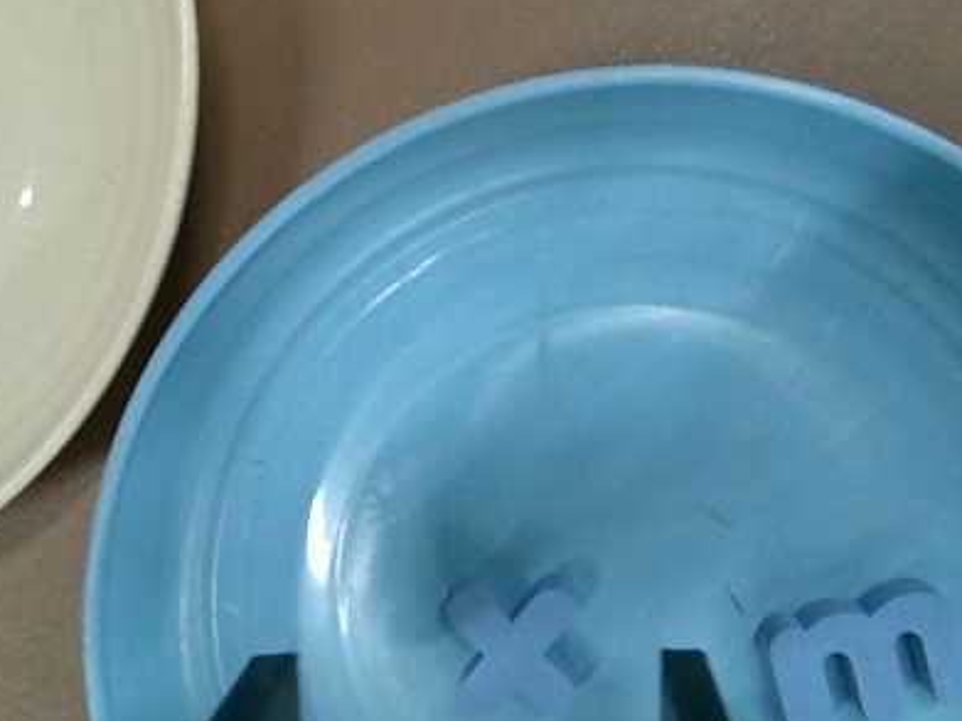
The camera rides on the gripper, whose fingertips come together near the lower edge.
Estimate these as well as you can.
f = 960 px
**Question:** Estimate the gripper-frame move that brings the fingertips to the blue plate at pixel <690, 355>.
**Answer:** right 39 millimeters, up 56 millimeters, forward 23 millimeters

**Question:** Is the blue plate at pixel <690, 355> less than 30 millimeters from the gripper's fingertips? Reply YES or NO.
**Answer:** NO

